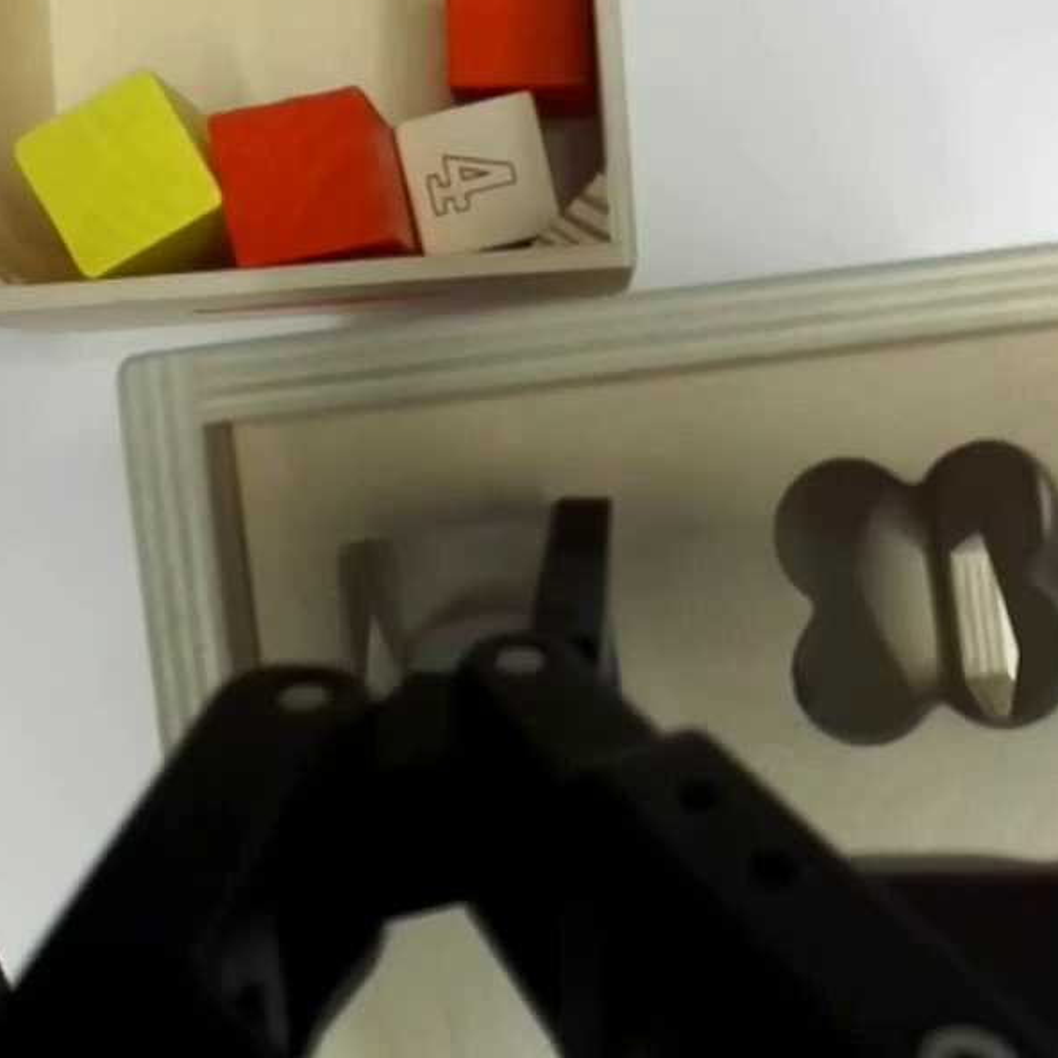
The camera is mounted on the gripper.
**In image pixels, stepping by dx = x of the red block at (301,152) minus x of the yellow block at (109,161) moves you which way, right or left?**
right

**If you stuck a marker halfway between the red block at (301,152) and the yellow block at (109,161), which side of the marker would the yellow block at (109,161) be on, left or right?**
left

